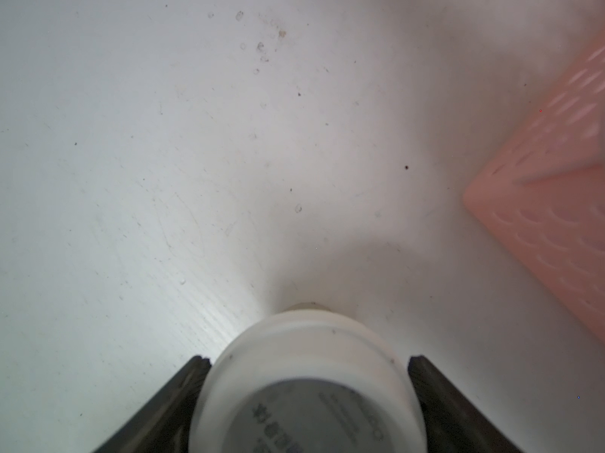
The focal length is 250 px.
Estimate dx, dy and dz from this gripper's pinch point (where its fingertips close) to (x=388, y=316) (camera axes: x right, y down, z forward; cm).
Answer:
(4.8, -0.3, 4.8)

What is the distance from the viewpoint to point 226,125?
0.147m

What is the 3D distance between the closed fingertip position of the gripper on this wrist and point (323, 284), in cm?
5.4

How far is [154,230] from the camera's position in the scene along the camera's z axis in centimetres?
14.5

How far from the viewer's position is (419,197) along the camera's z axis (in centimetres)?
14.5

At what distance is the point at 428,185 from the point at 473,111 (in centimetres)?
4.9

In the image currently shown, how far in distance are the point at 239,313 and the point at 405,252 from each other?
99mm

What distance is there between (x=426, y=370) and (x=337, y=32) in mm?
165

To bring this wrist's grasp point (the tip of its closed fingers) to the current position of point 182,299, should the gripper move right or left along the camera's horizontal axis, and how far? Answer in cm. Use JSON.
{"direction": "left", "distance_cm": 6.8}

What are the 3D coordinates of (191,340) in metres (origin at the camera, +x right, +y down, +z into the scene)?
(-0.063, 0.060, 0.143)

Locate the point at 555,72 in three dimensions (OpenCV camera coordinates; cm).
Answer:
(14.6, -8.3, 14.7)

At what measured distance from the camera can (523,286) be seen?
14.4 cm

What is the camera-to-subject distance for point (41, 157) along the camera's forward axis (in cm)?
14.7

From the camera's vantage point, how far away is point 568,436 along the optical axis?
0.462 feet

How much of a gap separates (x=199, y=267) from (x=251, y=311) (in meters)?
0.038

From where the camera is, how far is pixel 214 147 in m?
0.147

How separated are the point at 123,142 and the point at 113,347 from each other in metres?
0.109

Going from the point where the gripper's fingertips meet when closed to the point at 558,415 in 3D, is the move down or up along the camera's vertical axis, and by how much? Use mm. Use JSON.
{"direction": "down", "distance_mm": 48}

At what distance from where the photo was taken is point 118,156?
14.7 cm

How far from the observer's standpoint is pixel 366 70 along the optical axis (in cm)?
14.8

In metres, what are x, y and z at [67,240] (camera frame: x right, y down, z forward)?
(-0.135, 0.008, 0.145)

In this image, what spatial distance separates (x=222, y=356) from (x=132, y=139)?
0.435 feet
